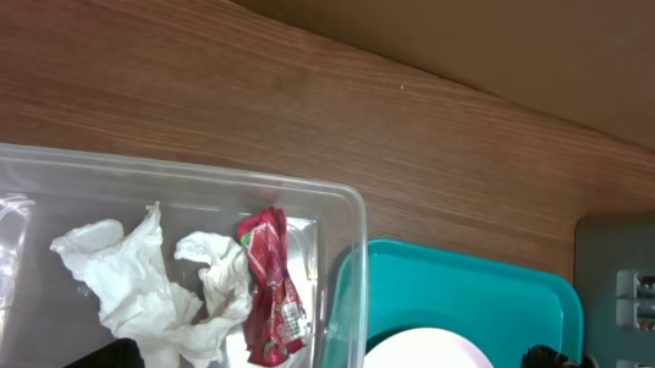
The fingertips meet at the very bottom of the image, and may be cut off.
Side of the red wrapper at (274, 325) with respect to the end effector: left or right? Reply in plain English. Compared with the jaws, the red wrapper is off to the left.
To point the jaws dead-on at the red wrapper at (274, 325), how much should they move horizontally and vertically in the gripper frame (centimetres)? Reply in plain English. In the gripper frame, pointing the fingers straight at the red wrapper at (274, 325) calls for a shift of 5.2 cm to the left and 16.0 cm down.
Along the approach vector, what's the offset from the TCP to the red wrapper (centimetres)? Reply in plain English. The approach-axis offset between the TCP and the red wrapper is 19.7 cm.
